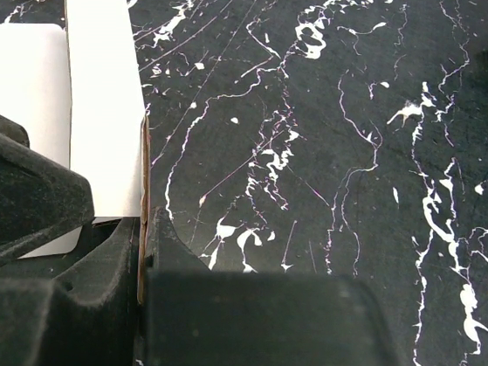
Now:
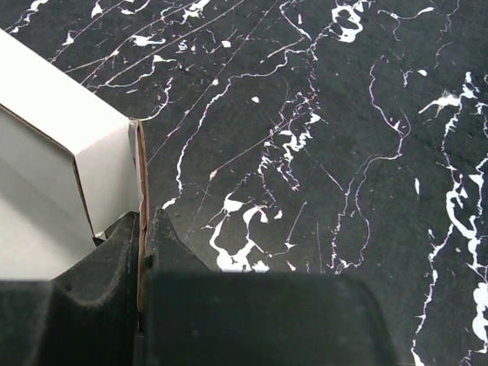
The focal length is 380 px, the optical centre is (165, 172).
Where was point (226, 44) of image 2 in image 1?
[199, 65]
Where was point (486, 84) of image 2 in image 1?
[441, 92]
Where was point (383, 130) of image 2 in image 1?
[358, 142]
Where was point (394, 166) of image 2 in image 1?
[372, 177]
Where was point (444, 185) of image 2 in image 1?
[419, 192]
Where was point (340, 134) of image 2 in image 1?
[319, 149]
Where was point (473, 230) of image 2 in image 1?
[451, 233]
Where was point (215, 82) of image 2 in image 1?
[193, 105]
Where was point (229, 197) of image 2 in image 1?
[221, 223]
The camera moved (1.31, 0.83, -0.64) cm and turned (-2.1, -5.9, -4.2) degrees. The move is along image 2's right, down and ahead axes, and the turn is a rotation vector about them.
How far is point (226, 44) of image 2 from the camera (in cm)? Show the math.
Same point in image 1: (199, 65)
Lens distortion: small
Corrected for the turn = (199, 65) rotated by (2.1, 5.9, 4.2) degrees = (248, 52)
Disparity in x = 248 - 226 = 22 px
Pixels from centre = 248 - 165 = 83 px
Depth = (focal length * move right - pixels from centre * move ahead) / disparity = (380 * 1.31 - 83 * (-0.64)) / 22 = (497.8 - (-53.12)) / 22 = 550.92 / 22 = 25.0 cm
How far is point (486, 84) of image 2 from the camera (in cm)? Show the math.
Same point in image 1: (441, 92)
Lens distortion: too large to triangulate
Depth ≈ 25.6 cm
